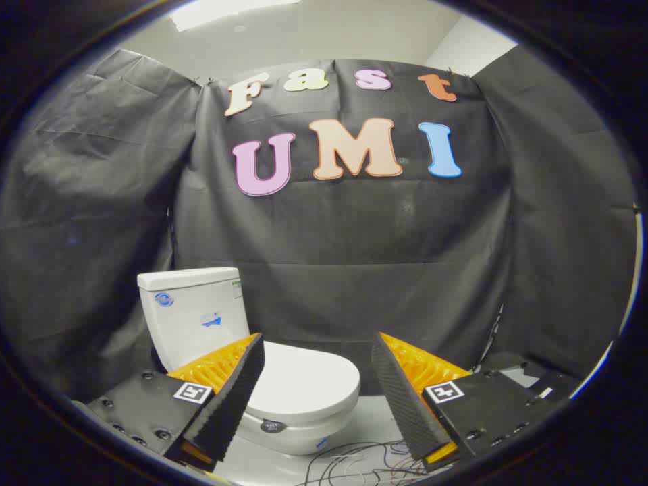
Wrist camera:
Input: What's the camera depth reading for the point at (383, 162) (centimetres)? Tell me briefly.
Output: Looking through the camera, the point at (383, 162) is about 77.2 cm away.
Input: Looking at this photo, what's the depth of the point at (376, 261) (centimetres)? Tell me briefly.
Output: Seen from the camera, the point at (376, 261) lies at a depth of 80.8 cm.
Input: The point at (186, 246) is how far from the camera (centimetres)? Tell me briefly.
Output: Along the camera's viewing axis, the point at (186, 246) is 85.7 cm out.
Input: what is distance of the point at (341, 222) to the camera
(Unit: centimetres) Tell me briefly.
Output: Seen from the camera, the point at (341, 222) lies at a depth of 82.0 cm.
